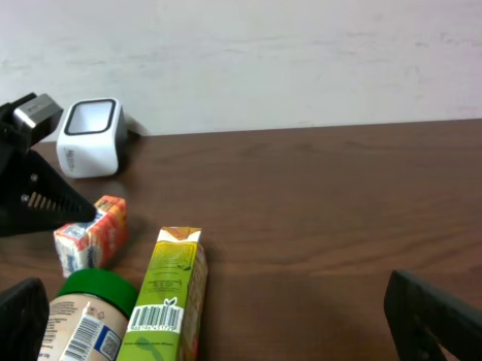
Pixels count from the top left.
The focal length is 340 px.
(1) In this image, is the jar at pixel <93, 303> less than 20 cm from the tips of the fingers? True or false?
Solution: true
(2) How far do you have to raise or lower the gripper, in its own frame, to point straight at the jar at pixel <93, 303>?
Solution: down: 9.7 cm
